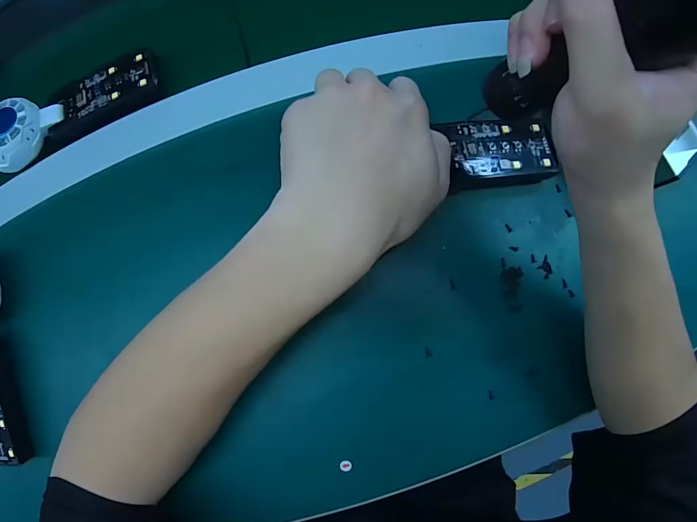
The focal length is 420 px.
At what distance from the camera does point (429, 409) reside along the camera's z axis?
0.903ft

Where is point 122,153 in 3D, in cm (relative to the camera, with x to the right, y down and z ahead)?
(-17.4, -8.7, 28.5)

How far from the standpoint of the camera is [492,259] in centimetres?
28.8

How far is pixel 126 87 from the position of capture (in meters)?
0.280

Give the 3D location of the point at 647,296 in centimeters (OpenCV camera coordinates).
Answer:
(15.7, 1.5, 18.0)

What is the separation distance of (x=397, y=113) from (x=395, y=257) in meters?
0.108

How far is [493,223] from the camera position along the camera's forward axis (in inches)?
11.43

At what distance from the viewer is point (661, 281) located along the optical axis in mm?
176

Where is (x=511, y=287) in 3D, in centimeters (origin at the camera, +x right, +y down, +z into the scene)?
(11.7, 1.8, 28.6)

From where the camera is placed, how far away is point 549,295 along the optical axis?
28.6 centimetres

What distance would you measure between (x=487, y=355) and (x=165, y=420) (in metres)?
0.214

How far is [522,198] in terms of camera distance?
294mm

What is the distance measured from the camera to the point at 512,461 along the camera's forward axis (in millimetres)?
920

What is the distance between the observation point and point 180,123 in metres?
0.292
